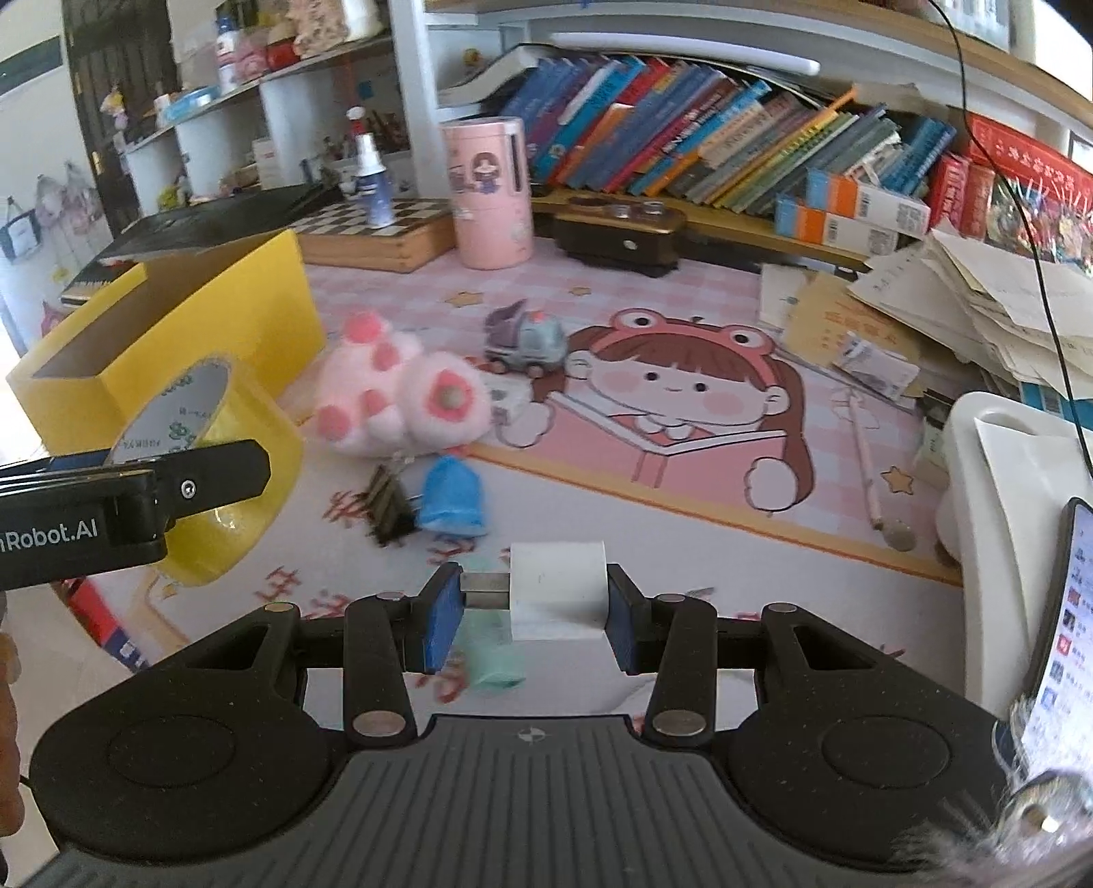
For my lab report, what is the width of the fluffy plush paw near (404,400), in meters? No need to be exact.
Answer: About 0.05 m
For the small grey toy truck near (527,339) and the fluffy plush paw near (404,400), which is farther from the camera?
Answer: The small grey toy truck
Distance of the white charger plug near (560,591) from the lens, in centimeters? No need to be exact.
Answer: About 12 cm
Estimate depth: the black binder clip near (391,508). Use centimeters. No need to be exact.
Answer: About 27 cm
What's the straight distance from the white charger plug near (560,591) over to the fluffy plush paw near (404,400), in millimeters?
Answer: About 188 mm
